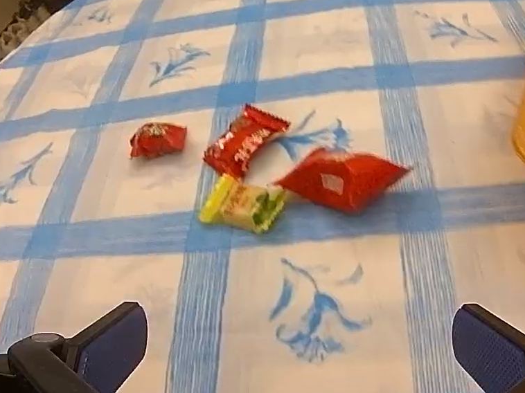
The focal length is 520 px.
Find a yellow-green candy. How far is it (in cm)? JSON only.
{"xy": [244, 207], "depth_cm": 27.8}
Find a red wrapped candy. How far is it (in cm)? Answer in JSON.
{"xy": [246, 141], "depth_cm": 30.9}
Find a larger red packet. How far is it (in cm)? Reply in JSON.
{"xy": [343, 179], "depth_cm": 26.5}
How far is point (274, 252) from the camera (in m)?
0.270
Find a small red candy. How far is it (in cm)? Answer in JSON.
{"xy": [157, 141], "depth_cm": 32.6}
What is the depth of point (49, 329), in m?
0.256
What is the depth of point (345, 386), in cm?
21.4
